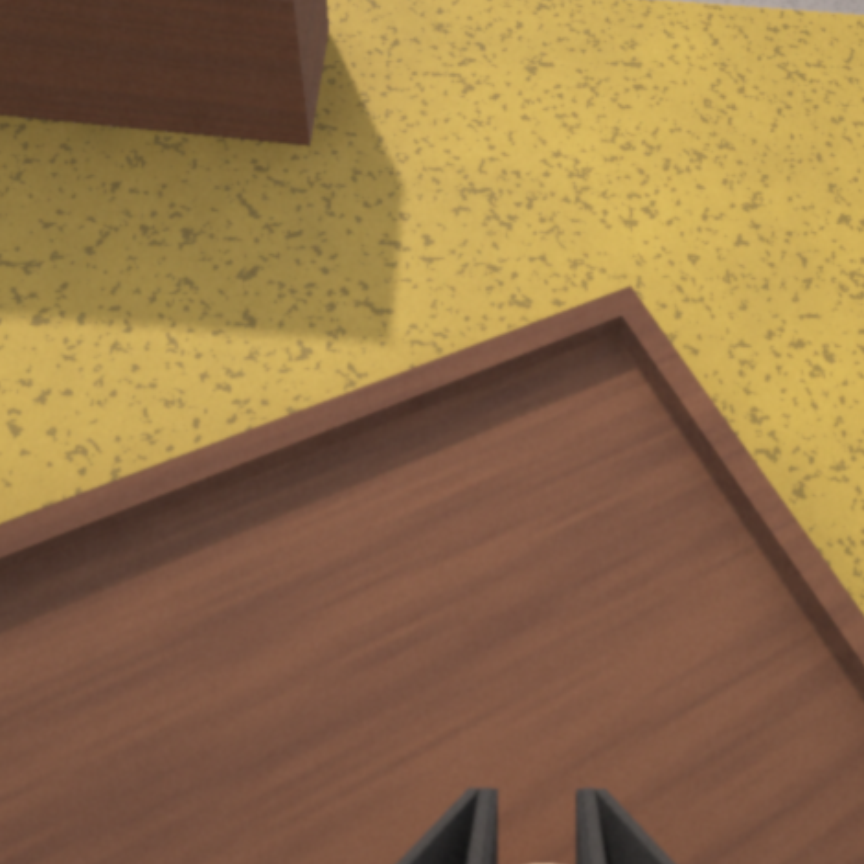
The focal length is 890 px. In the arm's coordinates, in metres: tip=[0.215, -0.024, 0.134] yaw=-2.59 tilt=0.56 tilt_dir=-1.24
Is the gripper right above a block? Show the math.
Block: at (147, 59)
Spot straight below the gripper: (506, 858)
Gap right in the picture: about -0.096 m
Gap up in the picture: about 0.179 m
Picture right, in the arm's axes = (cos(yaw), sin(yaw)) = (cos(-2.59), sin(-2.59)) = (-0.852, -0.524)
Picture up, in the arm's axes = (-sin(yaw), cos(yaw)) = (0.524, -0.852)
Move = gap right * picture right + gap up * picture up = -0.096 * (-0.852, -0.524) + 0.179 * (0.524, -0.852) = (0.176, -0.102) m
Target = tip + move = (0.215, -0.024) + (0.176, -0.102) = (0.391, -0.126) m
Length of the move = sqrt(0.176^2 + (-0.102)^2) = 0.203 m
Lined up (within 0.02 m)? 0.203 >= 0.02, so no
